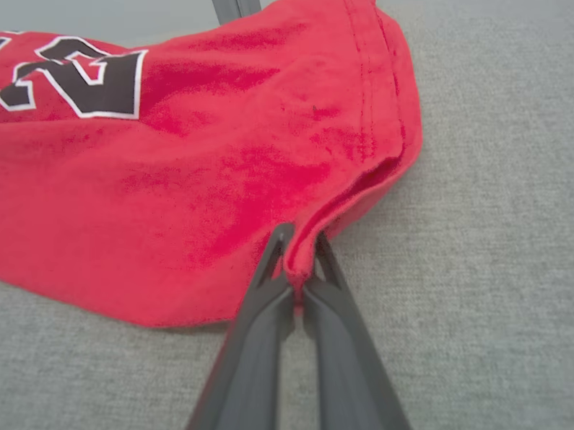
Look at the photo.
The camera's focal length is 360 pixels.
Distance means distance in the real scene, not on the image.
The estimated distance from the point at x=444, y=236 to the point at x=17, y=228 is 19 centimeters.
Judging by eye, the point at x=17, y=228 is 16 centimeters from the camera.
The picture puts the point at x=123, y=18 at a depth of 58 centimeters.
